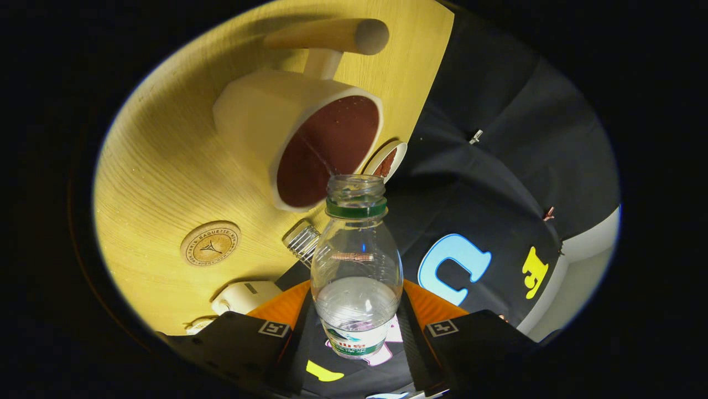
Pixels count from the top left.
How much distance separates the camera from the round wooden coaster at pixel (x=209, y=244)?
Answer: 0.170 m
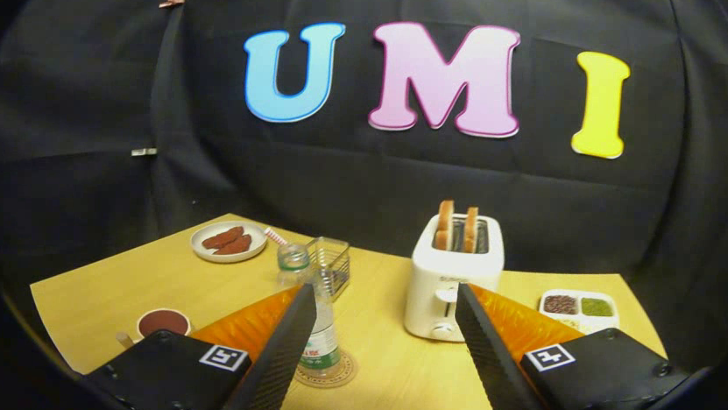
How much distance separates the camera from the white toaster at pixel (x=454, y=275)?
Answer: 0.322 m
